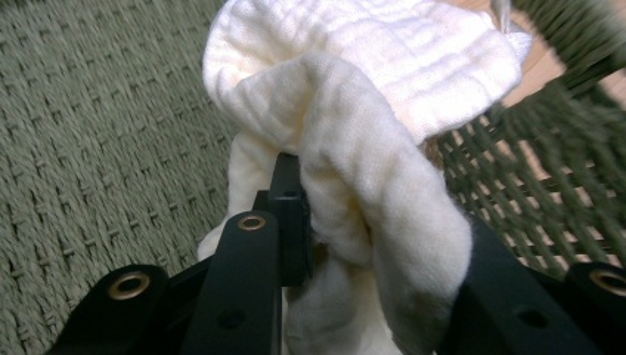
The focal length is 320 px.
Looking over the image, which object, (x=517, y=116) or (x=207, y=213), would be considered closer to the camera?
(x=517, y=116)

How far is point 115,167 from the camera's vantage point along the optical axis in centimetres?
16.4

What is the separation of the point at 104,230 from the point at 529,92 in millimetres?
281

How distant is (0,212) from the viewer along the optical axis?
0.496 ft

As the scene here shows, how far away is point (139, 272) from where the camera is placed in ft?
0.203

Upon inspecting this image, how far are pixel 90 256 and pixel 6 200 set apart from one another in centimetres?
5.0

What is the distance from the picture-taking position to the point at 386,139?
0.225 feet

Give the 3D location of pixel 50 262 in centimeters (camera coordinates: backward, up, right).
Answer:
(-14.8, -4.0, -12.2)

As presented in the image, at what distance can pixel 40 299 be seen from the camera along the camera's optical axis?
0.471 feet

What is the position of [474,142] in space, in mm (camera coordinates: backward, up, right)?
(-150, 16, 76)

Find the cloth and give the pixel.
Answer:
(369, 67)

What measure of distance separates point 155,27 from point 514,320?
222 millimetres

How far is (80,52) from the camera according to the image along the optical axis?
18.1 cm

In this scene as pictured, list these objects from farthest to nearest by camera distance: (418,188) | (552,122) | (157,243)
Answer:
(157,243), (552,122), (418,188)

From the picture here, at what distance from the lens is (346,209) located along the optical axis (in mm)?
82

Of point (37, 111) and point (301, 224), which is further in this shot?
point (37, 111)

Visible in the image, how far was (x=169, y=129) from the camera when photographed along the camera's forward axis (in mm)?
176

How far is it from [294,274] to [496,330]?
52 mm
